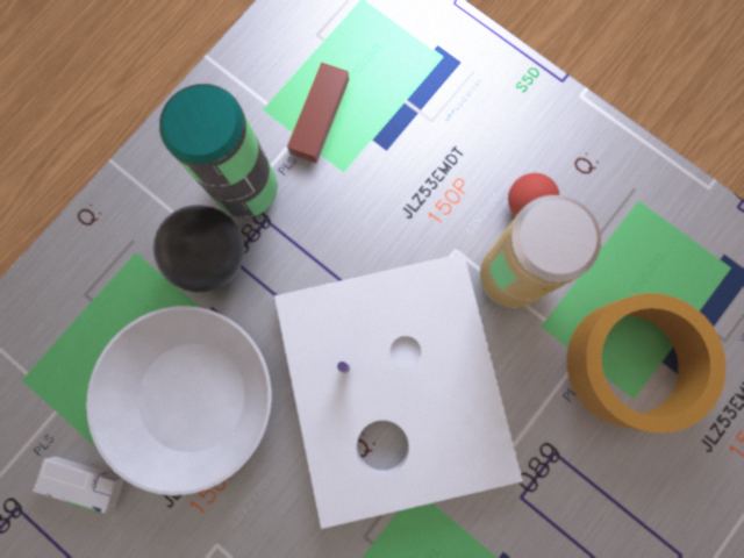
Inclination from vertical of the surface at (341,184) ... 90°
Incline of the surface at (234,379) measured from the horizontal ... 1°
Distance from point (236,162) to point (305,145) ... 11.2 cm
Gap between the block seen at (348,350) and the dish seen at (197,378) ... 1.7 cm
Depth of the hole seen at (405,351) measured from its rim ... 0.7 cm
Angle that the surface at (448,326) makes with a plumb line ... 90°
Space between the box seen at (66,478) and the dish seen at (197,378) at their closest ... 1.6 cm
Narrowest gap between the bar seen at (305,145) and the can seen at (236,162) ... 1.9 cm
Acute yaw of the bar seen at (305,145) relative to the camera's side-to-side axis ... 70°
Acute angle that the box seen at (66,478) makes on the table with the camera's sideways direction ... 15°
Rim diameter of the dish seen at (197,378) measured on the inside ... 13.1 cm
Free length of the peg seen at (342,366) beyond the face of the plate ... 3.7 cm
